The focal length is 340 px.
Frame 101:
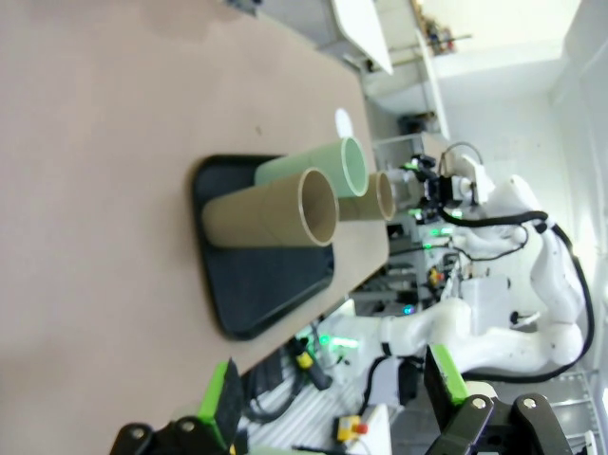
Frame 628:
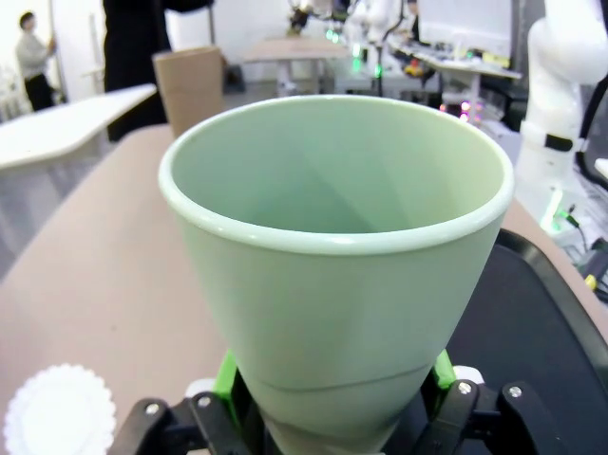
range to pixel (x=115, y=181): 44.0 cm.
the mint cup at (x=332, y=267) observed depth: 5.1 cm.
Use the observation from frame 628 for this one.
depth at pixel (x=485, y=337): 21.1 cm.
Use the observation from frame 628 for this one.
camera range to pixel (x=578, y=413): 15.0 cm.
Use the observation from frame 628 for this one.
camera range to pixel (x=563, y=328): 20.8 cm.
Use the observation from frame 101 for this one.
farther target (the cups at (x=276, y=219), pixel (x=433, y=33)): Pixel (x=433, y=33).
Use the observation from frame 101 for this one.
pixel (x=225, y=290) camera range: 45.6 cm.
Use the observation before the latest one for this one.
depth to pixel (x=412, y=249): 223.5 cm.
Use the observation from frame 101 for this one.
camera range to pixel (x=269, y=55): 60.3 cm.
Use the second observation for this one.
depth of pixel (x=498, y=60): 154.5 cm.
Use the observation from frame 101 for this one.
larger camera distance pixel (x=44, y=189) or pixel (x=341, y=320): Pixel (x=341, y=320).
